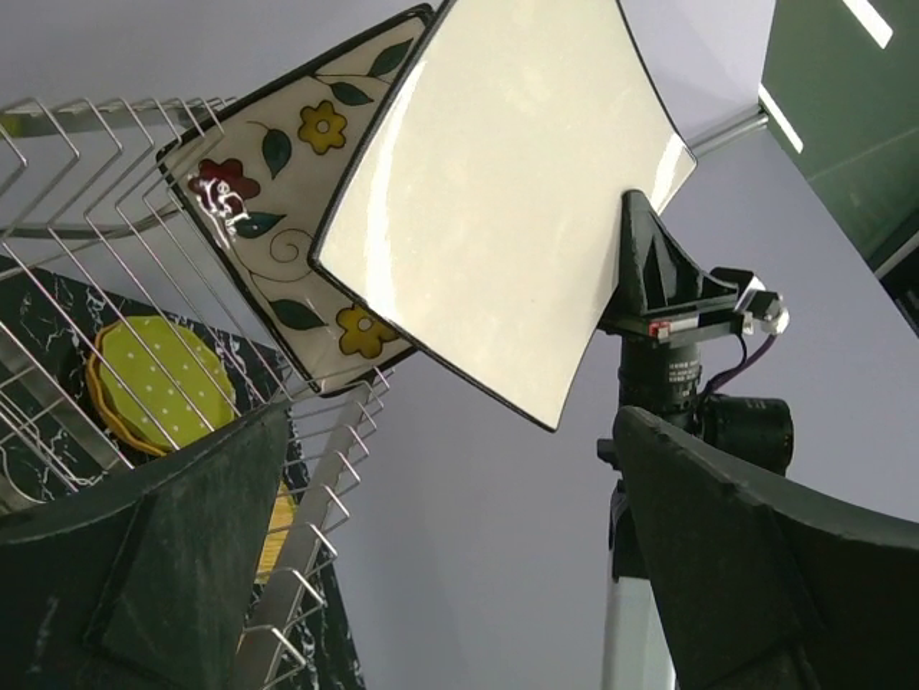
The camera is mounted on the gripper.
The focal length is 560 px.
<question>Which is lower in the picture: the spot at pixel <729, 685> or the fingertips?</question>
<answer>The spot at pixel <729, 685></answer>
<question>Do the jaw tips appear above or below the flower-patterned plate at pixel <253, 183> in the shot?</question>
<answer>Below</answer>
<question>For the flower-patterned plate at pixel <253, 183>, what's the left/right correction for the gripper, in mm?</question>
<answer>Left: 146mm</answer>
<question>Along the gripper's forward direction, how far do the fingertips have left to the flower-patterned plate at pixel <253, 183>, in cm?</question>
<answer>25.9cm</answer>
